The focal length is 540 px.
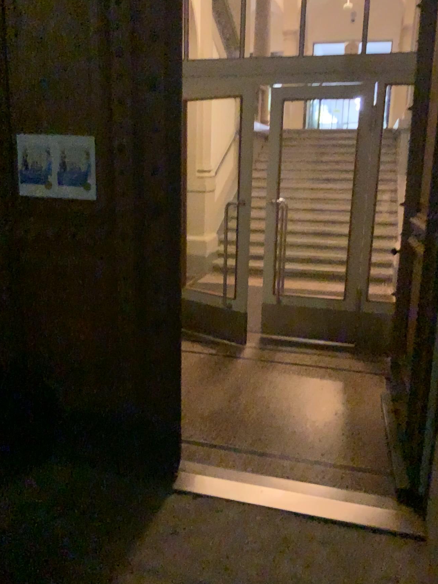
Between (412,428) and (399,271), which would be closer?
(412,428)

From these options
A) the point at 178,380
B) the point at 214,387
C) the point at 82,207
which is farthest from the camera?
the point at 214,387

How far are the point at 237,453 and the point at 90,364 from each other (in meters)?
0.96

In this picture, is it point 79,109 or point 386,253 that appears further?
point 386,253

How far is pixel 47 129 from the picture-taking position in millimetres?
2604

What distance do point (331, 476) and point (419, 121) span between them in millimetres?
1992

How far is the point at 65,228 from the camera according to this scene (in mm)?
2696

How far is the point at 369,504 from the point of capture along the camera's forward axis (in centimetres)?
259

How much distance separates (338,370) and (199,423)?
146 cm

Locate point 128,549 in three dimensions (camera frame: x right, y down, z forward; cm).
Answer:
(-38, 108, 227)

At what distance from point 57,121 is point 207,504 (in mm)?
1956

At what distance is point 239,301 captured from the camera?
486cm

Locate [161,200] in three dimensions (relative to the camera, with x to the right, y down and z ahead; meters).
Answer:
(-0.27, -0.42, 2.50)

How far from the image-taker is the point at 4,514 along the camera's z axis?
249 cm

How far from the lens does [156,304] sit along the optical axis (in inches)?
104

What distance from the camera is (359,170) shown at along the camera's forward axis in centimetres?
449

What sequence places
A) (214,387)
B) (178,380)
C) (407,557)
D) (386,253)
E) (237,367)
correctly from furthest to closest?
(386,253) > (237,367) > (214,387) > (178,380) > (407,557)

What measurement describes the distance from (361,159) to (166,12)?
101 inches

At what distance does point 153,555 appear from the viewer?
225 centimetres

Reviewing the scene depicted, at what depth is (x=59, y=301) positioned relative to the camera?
9.20 feet

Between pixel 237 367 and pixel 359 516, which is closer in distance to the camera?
pixel 359 516

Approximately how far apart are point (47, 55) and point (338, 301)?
3203 mm

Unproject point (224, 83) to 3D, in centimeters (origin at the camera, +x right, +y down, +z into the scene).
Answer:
(5, -174, 450)
